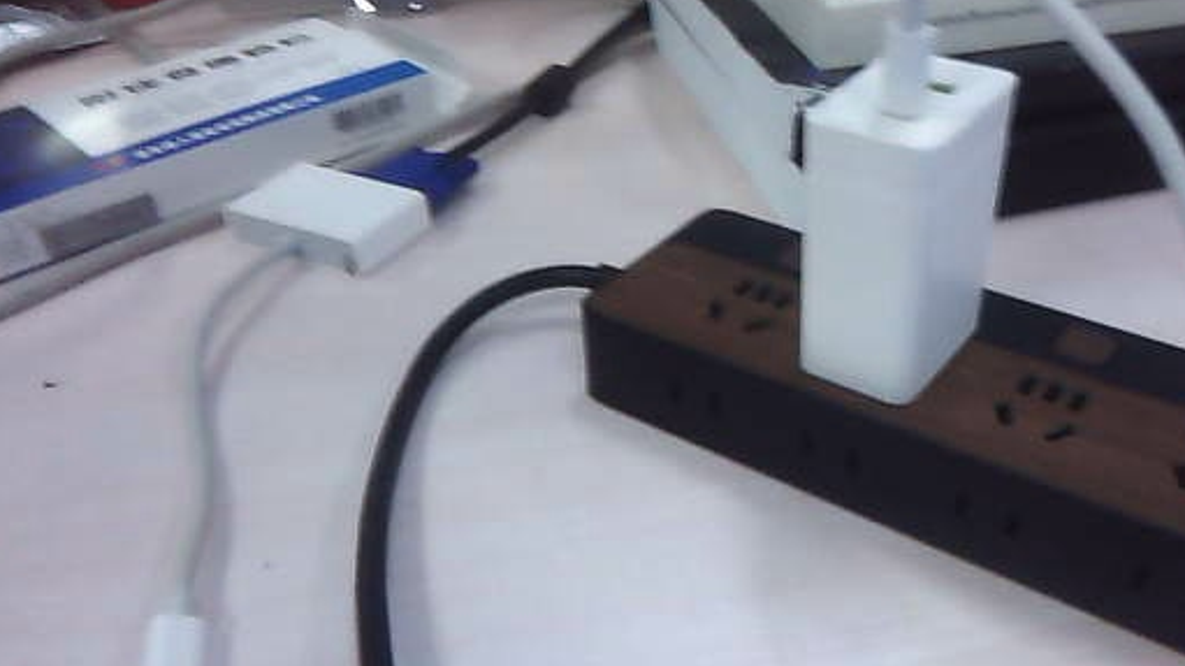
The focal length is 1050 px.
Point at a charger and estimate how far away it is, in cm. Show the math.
Pixel: (905, 223)
Endpoints: (862, 391), (923, 30)
Apparent span = sqrt((923 - 862)**2 + (391 - 30)**2) = 366 px
Actual span ~ 8.4 cm
Depth = focal length * actual span / apparent span = 1050 * 8.4 / 366 = 24.1 cm
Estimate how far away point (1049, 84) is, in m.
0.378
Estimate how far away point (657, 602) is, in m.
0.255
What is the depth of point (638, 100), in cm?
47.8
